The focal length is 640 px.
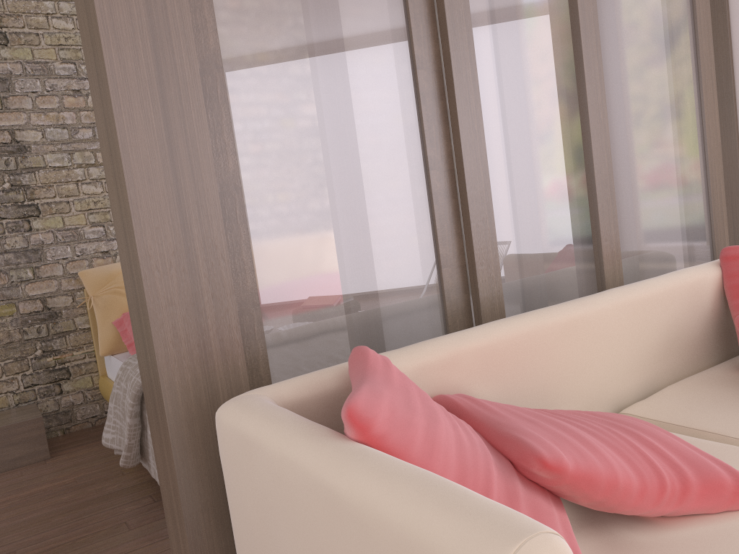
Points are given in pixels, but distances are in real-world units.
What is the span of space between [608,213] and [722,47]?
6.60ft

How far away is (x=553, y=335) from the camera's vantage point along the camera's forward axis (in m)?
1.73

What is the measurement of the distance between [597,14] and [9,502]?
126 inches

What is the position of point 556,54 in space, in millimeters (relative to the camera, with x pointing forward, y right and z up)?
(2173, 636, 756)

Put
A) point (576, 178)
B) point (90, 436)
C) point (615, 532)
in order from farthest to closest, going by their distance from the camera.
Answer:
point (90, 436) > point (576, 178) > point (615, 532)

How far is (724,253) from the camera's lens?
2.19 meters

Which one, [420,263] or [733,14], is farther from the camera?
[733,14]

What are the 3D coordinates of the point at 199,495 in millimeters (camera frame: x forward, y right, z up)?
(1456, -387, -497)

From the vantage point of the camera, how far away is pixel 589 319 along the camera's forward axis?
182 centimetres

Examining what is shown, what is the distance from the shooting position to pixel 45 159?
3835mm

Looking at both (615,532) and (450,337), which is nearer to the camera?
(615,532)

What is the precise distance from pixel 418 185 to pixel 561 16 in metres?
0.84

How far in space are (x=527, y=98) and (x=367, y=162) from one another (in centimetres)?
64

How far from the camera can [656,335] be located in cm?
198

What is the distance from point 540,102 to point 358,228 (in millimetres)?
813

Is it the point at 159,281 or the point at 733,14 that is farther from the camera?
the point at 733,14

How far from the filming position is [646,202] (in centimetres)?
237

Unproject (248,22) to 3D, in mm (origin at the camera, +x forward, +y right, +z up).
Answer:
(1632, -308, 649)

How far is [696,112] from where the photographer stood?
2.53 metres

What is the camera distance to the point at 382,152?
1855 millimetres

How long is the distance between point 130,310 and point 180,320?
0.62 feet

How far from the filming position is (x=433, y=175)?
6.36 ft

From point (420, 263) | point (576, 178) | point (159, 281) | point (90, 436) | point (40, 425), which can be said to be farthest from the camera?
point (90, 436)
